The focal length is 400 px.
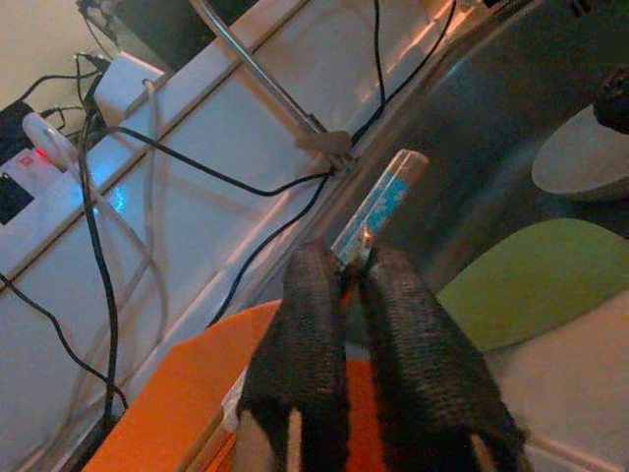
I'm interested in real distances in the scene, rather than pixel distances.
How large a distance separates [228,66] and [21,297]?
34.7 cm

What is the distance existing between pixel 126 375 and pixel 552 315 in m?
0.437

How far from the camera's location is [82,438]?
0.419 metres

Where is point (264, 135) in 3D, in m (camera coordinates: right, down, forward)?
(-0.068, -0.135, 0.528)

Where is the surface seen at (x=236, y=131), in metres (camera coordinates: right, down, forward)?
(-0.102, -0.136, 0.510)

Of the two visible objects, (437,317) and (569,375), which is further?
(569,375)

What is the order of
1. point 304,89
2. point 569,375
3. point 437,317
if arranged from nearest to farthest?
point 437,317, point 569,375, point 304,89

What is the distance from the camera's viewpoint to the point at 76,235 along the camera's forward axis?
1.395 ft

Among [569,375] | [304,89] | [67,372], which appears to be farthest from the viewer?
[304,89]

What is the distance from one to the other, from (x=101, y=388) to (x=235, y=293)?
0.570 ft

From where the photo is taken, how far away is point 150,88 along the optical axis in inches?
17.12

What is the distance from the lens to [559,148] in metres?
0.458

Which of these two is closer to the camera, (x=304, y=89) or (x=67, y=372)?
(x=67, y=372)

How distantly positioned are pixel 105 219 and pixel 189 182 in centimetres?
10.1

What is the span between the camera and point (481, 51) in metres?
0.509

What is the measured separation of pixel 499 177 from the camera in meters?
0.530

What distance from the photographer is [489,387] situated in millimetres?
61

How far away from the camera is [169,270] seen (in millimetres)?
473

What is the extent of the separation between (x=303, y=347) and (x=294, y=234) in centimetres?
44.2

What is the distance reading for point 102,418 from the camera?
0.424 meters

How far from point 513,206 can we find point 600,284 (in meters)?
0.177

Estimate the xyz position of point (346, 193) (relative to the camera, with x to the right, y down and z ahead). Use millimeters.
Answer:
(36, -53, 481)
